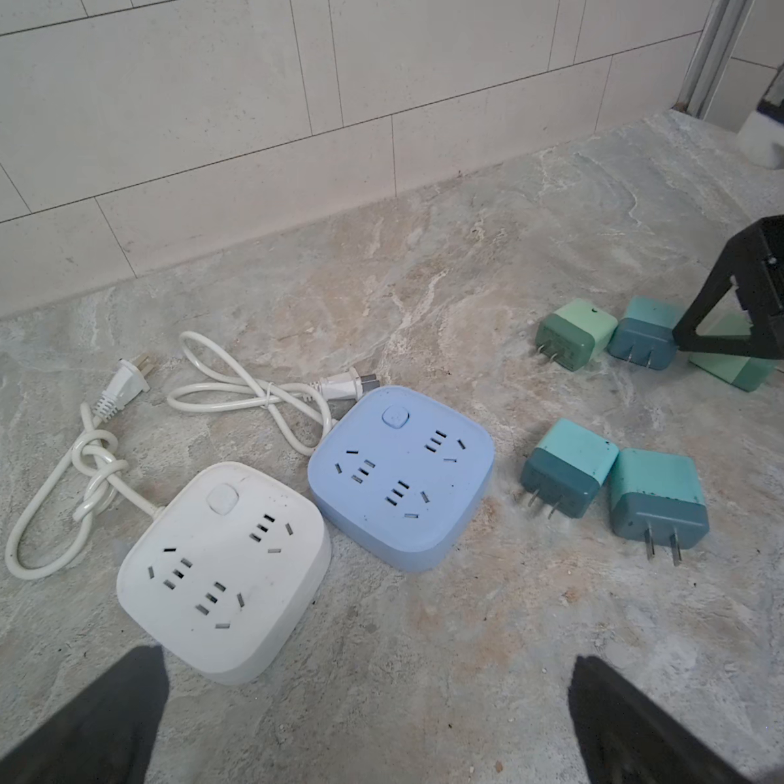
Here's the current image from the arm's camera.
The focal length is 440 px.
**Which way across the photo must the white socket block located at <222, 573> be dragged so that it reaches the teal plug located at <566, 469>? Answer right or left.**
Right

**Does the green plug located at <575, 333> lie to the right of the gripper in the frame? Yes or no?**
Yes

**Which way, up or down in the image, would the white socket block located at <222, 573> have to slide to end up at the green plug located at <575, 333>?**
Up

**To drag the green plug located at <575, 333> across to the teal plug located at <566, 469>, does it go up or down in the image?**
Down

